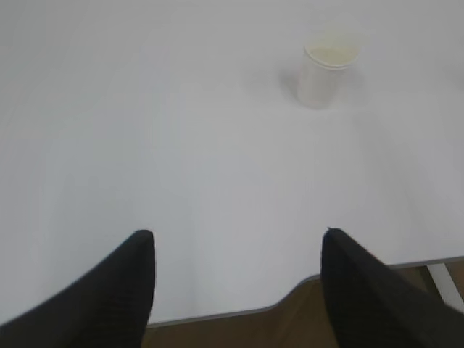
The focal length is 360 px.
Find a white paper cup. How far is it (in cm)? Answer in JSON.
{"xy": [330, 51], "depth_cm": 45.7}
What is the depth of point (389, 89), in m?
0.527
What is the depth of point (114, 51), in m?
0.522
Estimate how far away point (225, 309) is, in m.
0.316
